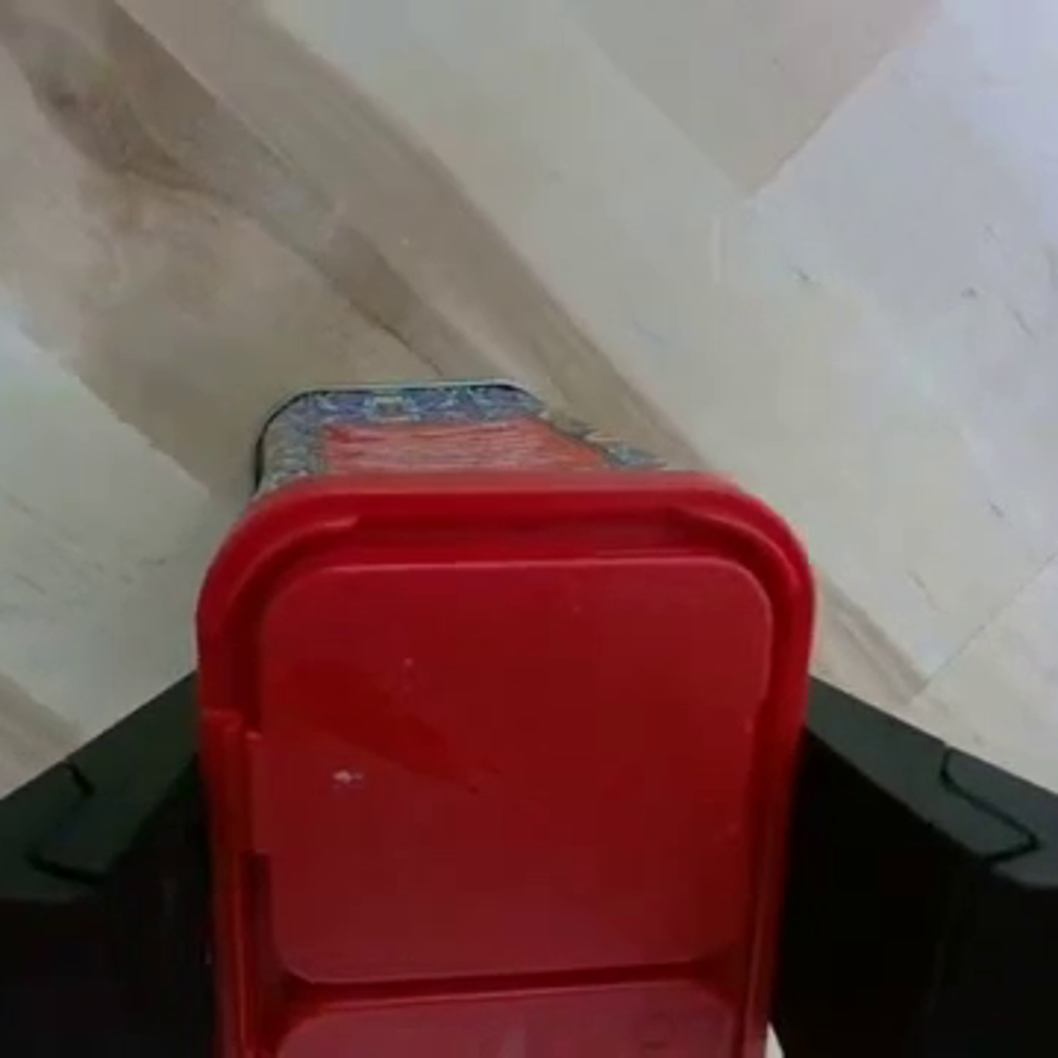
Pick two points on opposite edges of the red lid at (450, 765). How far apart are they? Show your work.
True size: about 4.6 cm
Opposite edges: (204, 765), (792, 765)
Size in the image = 792 - 204 = 588 px
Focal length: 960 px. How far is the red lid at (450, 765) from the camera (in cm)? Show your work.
Distance = focal length * true size / size in the image = 960 * 4.6 / 588 = 7.5 cm
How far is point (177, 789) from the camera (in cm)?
7.0
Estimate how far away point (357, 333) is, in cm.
14.4
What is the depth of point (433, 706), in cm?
7.1
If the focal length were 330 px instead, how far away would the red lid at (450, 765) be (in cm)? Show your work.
Distance = focal length * true size / size in the image = 330 * 4.6 / 588 = 2.6 cm
